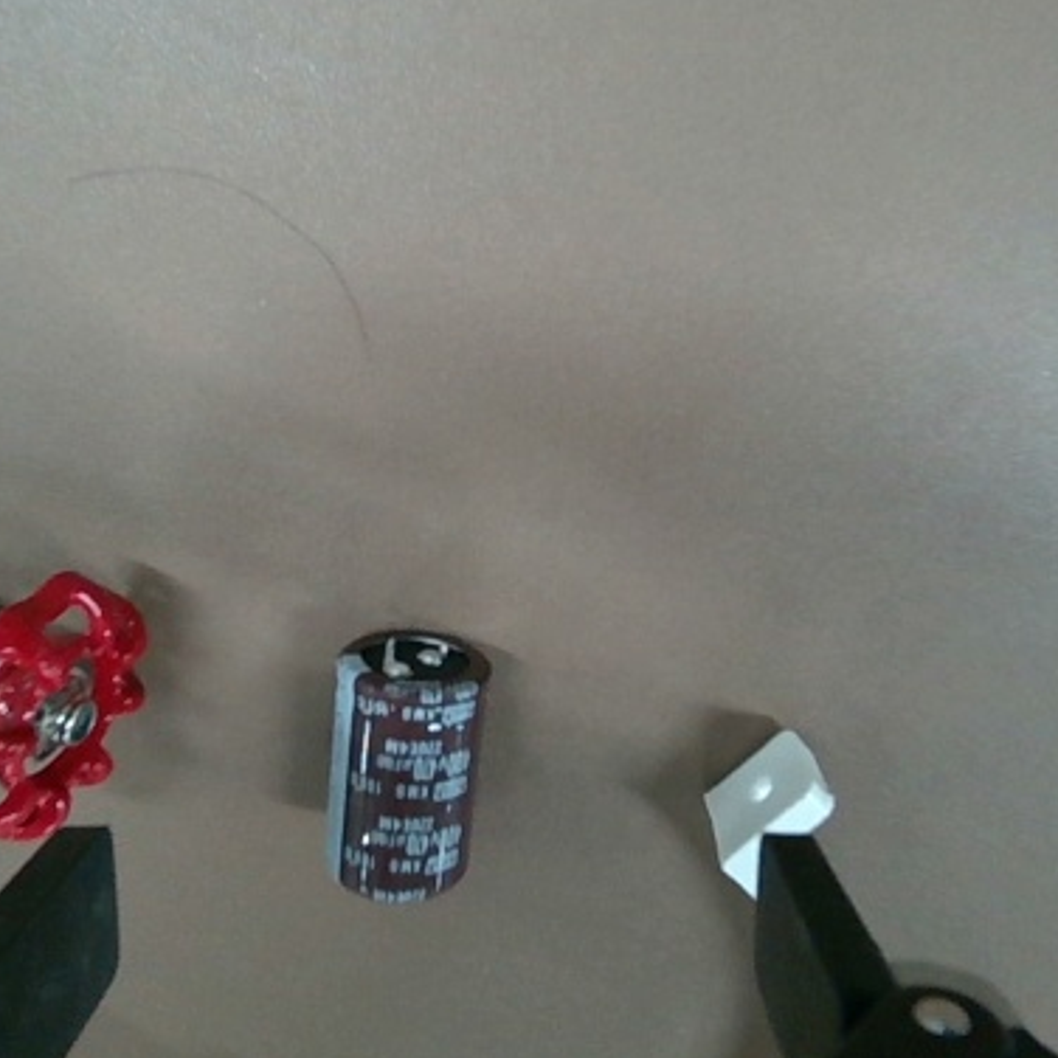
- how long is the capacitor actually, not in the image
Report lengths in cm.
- 5.3 cm.
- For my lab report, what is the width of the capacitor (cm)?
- 2.7 cm.
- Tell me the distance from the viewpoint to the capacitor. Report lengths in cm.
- 20.3 cm.
